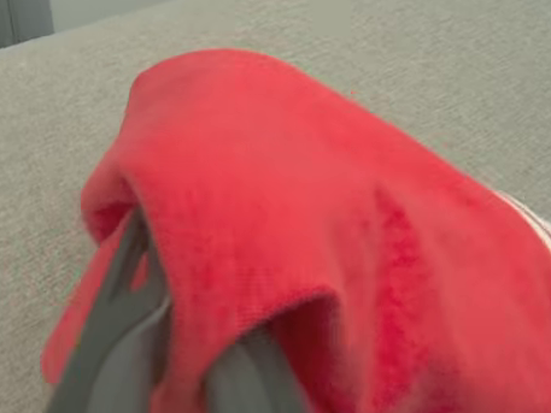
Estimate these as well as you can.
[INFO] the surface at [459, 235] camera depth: 134 mm
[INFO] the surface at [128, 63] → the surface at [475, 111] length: 188 mm
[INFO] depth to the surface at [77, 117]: 276 mm
